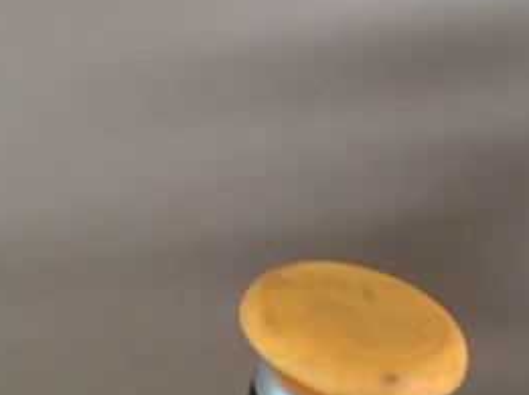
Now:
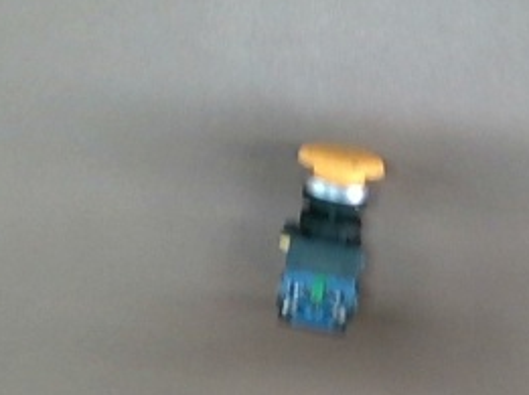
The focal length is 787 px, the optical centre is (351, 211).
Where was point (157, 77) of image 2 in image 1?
out of view
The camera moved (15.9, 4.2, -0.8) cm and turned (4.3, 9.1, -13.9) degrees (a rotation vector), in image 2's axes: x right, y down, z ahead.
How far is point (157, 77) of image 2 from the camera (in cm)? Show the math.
Match in image 1: out of view, so can't triangulate
Depth by eye ≈ 36.5 cm
